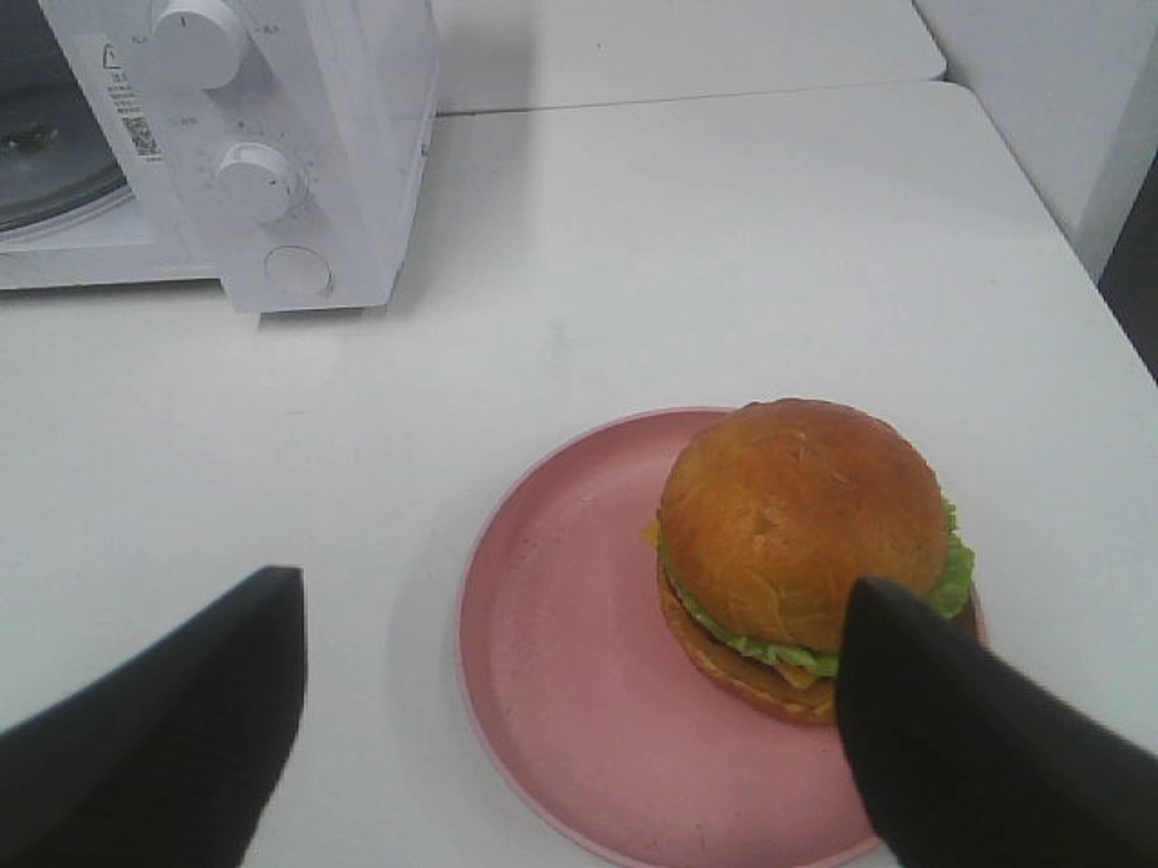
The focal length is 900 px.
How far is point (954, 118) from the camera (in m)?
0.65
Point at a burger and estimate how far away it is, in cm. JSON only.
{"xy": [804, 525], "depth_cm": 30.7}
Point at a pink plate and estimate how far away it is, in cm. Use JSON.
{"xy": [563, 671], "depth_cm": 37.3}
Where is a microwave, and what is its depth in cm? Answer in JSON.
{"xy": [346, 109], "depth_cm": 46.4}
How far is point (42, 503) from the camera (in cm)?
46.6
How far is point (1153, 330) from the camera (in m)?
0.55
